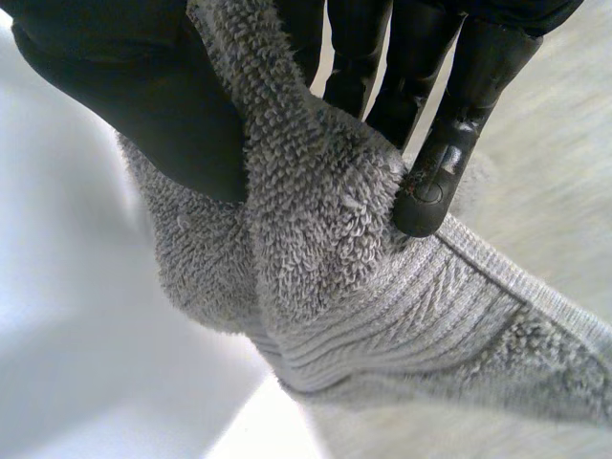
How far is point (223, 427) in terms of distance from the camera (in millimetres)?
394

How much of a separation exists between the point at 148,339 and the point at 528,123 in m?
0.594

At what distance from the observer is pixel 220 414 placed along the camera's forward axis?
1.312 feet

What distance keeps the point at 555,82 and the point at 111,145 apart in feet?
2.083

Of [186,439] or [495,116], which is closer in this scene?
[186,439]

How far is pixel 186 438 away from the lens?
13.91 inches

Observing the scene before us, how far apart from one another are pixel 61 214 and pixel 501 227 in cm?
57.4

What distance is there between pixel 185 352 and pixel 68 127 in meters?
0.291

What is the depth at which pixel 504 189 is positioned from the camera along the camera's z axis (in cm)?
57.0

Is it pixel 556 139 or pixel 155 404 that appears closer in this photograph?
pixel 155 404

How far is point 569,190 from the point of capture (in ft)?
1.788

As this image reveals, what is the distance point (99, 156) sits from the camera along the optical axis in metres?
0.447

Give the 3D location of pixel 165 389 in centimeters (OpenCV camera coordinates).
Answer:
(-13.1, 15.7, 36.0)

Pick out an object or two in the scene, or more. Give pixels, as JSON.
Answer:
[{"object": "table", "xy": [76, 363]}, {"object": "towel", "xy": [325, 239]}]

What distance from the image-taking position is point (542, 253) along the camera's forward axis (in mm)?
550

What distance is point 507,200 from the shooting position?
1.864 ft

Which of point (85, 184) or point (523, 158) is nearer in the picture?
point (85, 184)

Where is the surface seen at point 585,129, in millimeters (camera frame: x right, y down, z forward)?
(412, -141, 543)
